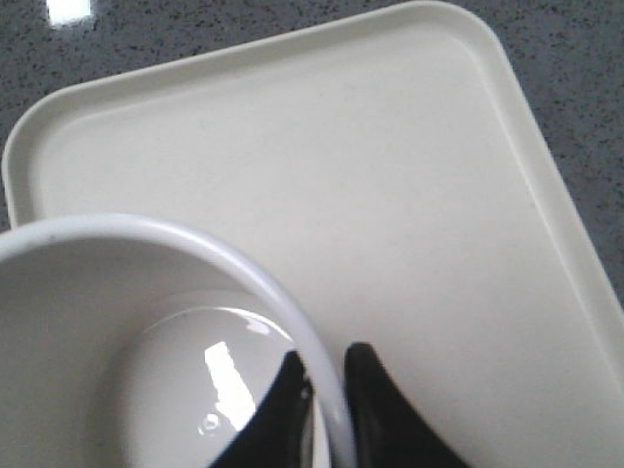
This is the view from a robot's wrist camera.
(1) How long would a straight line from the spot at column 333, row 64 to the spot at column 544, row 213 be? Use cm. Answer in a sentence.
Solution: A straight line from the spot at column 333, row 64 to the spot at column 544, row 213 would be 11.2 cm long.
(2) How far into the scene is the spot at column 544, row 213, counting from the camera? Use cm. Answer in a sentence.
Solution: The camera sees the spot at column 544, row 213 at a depth of 23.3 cm.
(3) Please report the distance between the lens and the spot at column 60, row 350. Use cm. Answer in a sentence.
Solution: The spot at column 60, row 350 has a depth from the camera of 14.4 cm.
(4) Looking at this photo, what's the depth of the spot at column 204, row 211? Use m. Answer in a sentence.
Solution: The spot at column 204, row 211 lies at roughly 0.239 m from the camera.
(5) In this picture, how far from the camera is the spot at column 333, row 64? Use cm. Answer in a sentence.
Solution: The estimated depth of the spot at column 333, row 64 from the camera is 25.8 cm.
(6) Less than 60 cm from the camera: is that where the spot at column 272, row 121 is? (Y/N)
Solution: Y
